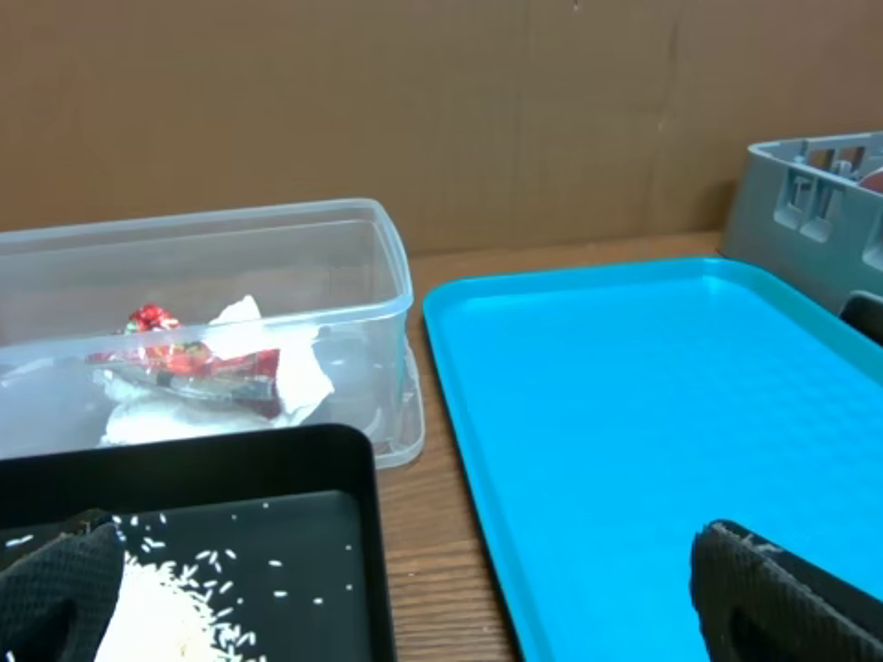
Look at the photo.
**Side offset from my fingertips to the black tray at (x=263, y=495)?**
Left 81 millimetres

**I'd like the distance from the camera to the black tray.**
332 millimetres

